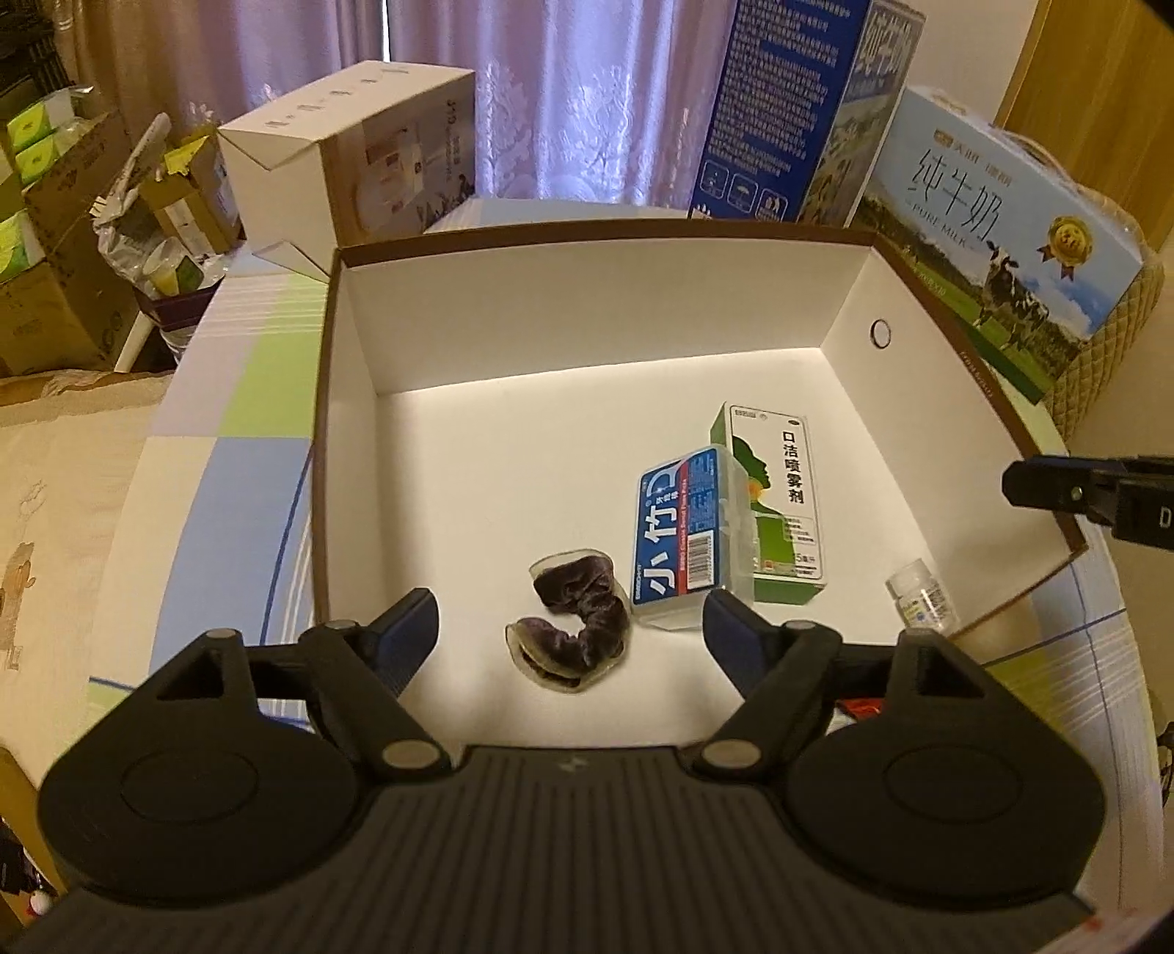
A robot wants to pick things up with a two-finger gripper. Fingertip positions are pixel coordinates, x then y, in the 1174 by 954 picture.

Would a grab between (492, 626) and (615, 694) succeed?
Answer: Yes

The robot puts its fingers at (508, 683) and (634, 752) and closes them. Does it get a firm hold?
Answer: No

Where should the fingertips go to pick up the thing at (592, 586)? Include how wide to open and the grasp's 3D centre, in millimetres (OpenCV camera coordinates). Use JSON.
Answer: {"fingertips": [[507, 608], [640, 652]], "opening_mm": 70, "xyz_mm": [-1, 81, 264]}

